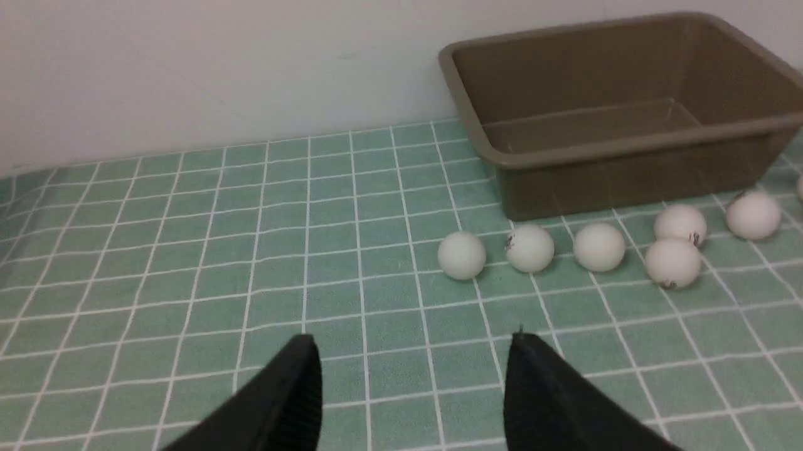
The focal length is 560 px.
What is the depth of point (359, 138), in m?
0.65
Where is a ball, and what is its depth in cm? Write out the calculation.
Position in the image: (528, 245)
Edges: (505, 248), (554, 248)
Size in pixels = 554 - 505 = 49 px
Actual size ~ 3.8 cm
Depth = focal length * actual size / size in pixels = 560 * 3.8 / 49 = 43.4 cm
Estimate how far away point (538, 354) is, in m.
0.10
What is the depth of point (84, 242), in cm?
54.3
